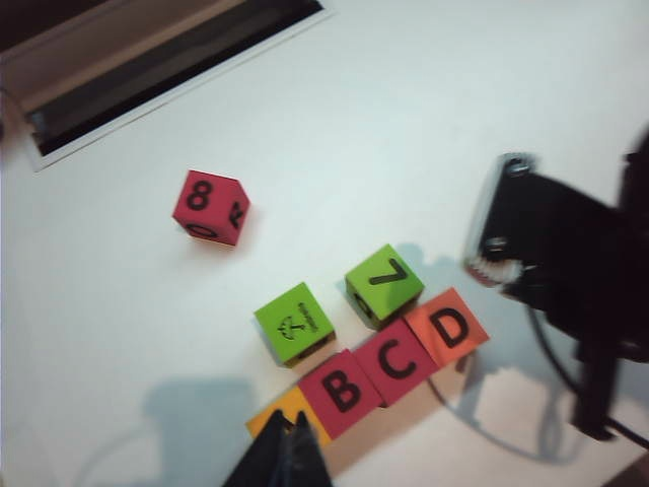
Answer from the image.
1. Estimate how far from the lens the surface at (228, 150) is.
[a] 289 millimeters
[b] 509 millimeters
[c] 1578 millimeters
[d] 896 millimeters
b
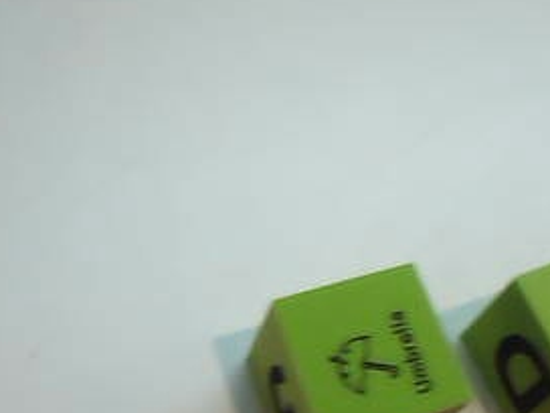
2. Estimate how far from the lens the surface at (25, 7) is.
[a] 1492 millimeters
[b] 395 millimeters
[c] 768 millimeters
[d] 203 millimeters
b
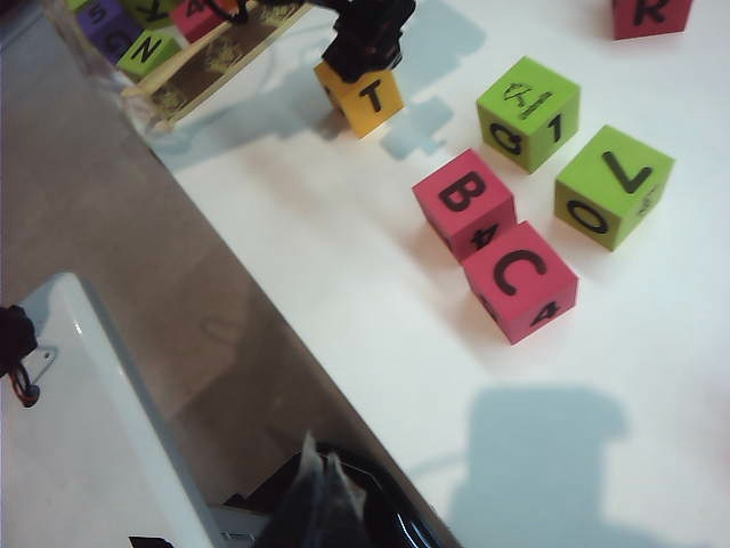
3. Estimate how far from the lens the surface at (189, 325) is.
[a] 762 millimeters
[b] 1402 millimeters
b
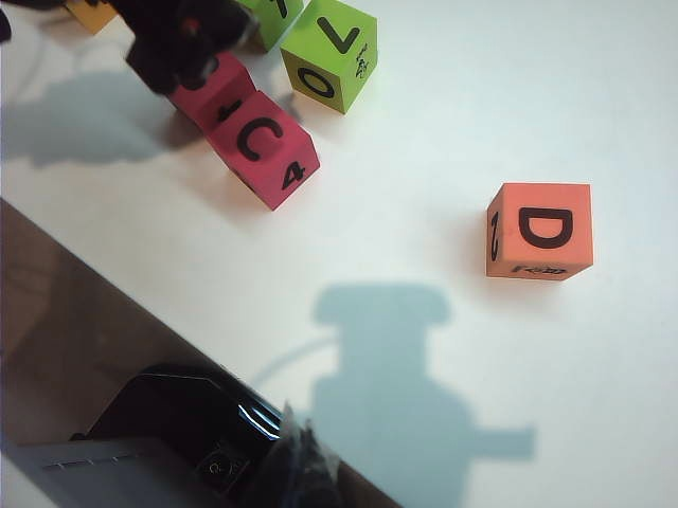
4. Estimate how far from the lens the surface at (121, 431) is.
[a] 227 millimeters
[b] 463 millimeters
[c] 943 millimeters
c
